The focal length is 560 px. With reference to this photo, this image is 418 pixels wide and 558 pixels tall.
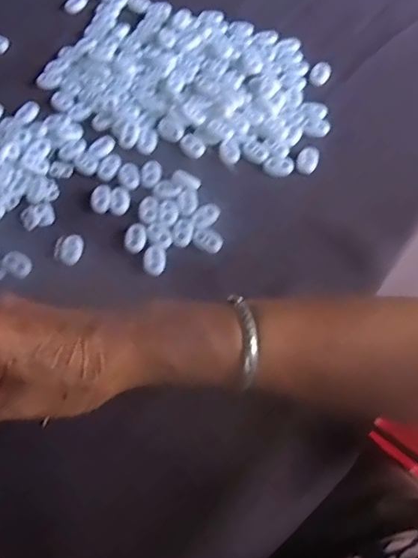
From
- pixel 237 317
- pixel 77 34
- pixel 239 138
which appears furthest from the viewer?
pixel 77 34

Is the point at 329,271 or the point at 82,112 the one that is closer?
the point at 329,271

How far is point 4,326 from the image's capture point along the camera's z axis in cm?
28.6

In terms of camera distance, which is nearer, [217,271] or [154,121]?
[217,271]

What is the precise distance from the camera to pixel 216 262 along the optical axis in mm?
413

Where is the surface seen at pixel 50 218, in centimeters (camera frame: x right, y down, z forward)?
(-12.1, -4.6, 42.8)

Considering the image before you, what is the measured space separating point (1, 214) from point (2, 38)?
0.673 feet

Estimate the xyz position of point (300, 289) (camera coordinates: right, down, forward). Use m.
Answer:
(0.066, 0.007, 0.407)

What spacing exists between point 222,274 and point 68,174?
153 millimetres

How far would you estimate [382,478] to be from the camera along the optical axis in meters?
0.428

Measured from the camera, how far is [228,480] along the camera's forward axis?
16.26 inches

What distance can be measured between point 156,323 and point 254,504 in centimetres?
18.4

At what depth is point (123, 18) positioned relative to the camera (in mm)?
539

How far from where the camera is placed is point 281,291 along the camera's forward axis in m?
0.408

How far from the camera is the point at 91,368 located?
0.298 m

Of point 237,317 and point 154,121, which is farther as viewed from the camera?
point 154,121

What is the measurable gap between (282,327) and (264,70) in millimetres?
279

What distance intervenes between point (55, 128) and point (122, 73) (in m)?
0.083

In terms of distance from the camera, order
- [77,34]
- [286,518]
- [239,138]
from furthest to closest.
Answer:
1. [77,34]
2. [239,138]
3. [286,518]

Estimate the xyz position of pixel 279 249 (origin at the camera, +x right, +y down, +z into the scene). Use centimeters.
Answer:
(5.2, -2.2, 42.4)

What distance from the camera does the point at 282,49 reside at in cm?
51.3

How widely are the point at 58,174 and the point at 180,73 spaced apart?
0.476 ft

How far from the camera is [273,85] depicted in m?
0.486
